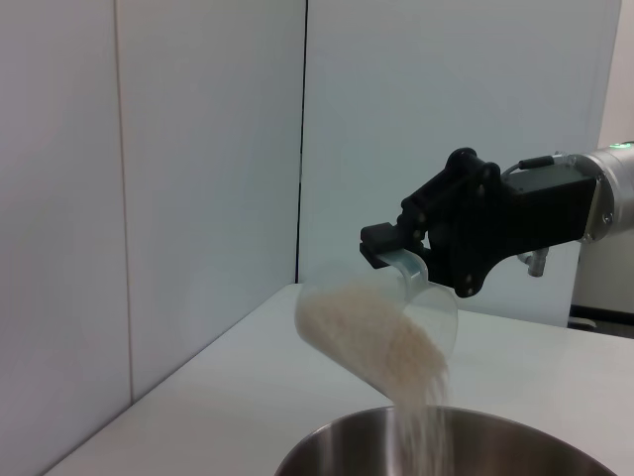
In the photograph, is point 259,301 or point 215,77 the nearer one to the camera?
point 215,77

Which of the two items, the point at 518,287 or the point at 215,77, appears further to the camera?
the point at 518,287

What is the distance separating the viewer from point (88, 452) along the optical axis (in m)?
0.522

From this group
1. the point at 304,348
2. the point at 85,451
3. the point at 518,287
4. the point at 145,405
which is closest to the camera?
the point at 85,451

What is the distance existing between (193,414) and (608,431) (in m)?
0.394

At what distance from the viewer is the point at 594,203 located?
0.377 m

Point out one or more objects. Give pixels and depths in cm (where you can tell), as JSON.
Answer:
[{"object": "tilted cup", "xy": [381, 332]}, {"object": "falling rice", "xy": [421, 436], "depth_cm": 41.9}]

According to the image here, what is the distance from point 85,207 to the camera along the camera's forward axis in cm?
49.9

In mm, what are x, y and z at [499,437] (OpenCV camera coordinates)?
(127, 132, 409)

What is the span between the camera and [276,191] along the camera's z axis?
845 mm

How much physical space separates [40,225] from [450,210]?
0.301 meters

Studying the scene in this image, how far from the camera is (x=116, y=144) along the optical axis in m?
0.522

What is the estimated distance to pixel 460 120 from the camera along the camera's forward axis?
0.807 m

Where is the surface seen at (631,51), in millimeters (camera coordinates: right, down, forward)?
(1200, -709, 2275)

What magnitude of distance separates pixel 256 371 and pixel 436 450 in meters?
0.289

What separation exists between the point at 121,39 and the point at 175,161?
0.438ft

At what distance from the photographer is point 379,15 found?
810mm

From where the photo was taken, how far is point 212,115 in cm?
65.8
